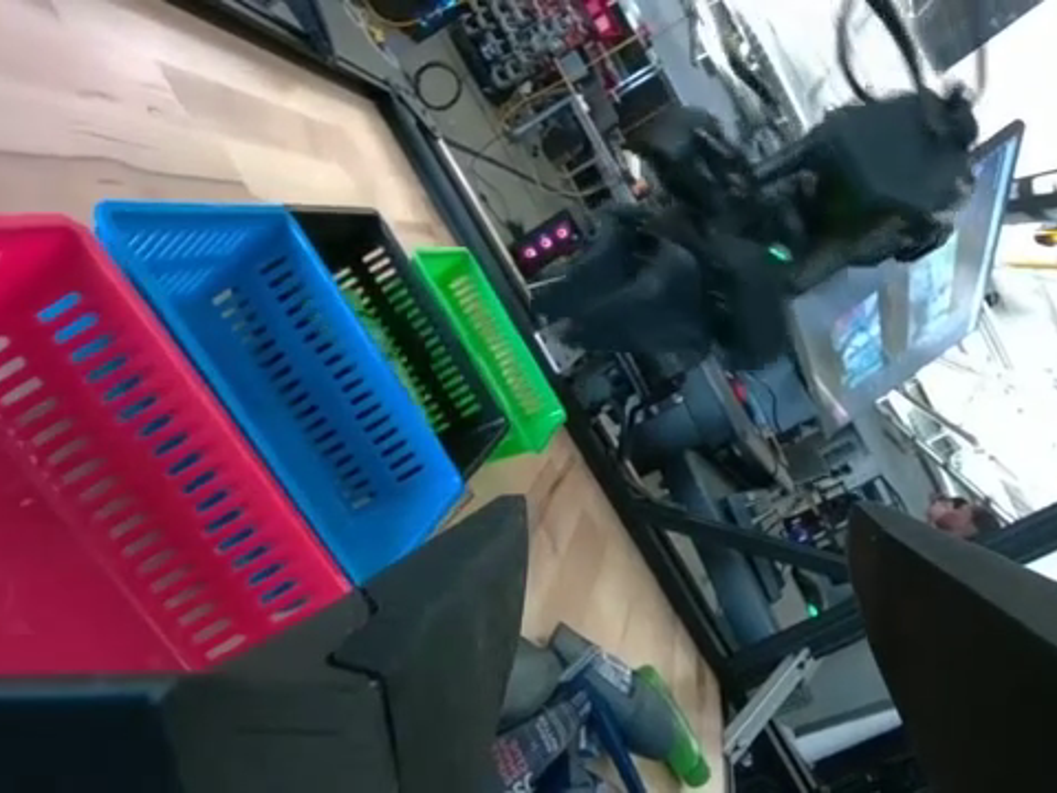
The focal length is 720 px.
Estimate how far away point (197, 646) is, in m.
0.21
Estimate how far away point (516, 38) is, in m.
3.44
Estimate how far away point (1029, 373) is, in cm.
345.9
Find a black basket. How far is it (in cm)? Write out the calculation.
Location: (382, 283)
Edge pixels: (332, 207), (489, 449)
Apparent span = √((489 − 332)² + (449 − 207)²) = 288 px
Physical span ≈ 14.8 cm
Distance = focal length × physical span ÷ apparent span = 720 × 14.8 ÷ 288 = 37.0 cm
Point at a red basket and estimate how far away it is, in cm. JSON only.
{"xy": [122, 558], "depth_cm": 20.8}
